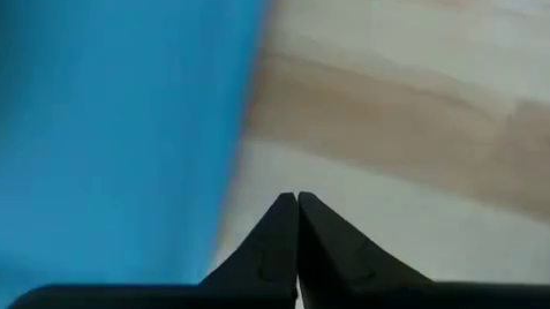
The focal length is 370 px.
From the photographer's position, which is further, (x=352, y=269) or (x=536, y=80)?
(x=536, y=80)

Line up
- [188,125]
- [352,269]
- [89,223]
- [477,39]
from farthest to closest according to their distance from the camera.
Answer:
[89,223] → [188,125] → [477,39] → [352,269]

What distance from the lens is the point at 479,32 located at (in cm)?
13.4

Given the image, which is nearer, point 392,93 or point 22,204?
point 392,93

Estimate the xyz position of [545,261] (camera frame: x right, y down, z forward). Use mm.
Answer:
(115, 45, 164)

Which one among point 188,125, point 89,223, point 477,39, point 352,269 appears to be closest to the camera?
point 352,269

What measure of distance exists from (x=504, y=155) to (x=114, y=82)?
0.525 feet

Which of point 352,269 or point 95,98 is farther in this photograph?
point 95,98

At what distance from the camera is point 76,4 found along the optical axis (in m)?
0.144

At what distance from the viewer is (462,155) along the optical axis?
151 mm

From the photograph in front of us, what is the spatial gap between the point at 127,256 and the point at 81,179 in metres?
0.046

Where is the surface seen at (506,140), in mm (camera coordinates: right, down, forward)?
(89, -6, 147)

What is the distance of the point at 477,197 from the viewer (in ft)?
0.516

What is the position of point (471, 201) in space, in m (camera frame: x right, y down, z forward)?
(0.081, 0.019, 0.158)

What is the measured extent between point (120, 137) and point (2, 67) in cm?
6.1

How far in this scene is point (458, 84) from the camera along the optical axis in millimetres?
141

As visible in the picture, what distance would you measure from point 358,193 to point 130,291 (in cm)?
13.8

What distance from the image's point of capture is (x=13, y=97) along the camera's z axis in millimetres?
163

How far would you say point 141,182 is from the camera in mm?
172

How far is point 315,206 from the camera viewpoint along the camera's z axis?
3.69 inches

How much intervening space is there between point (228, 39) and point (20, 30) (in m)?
0.091

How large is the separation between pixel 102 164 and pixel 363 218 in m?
0.122

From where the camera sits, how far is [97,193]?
0.177m
